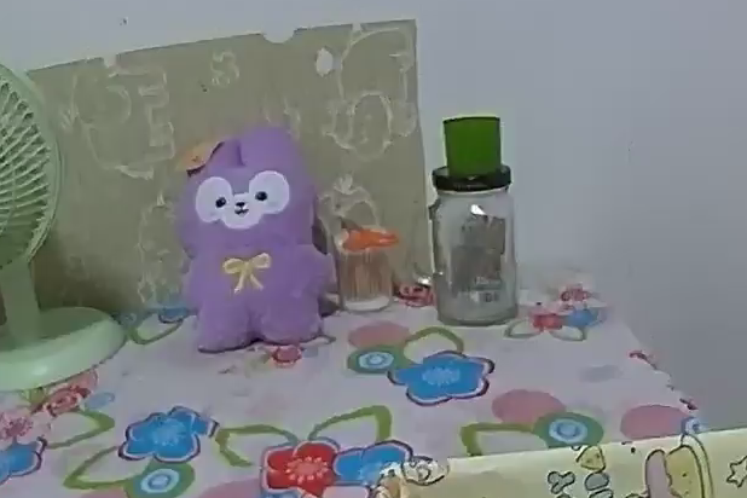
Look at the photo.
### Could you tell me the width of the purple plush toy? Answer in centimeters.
12.5cm

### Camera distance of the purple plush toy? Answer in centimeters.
68.7cm

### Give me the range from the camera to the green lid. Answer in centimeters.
62.9cm

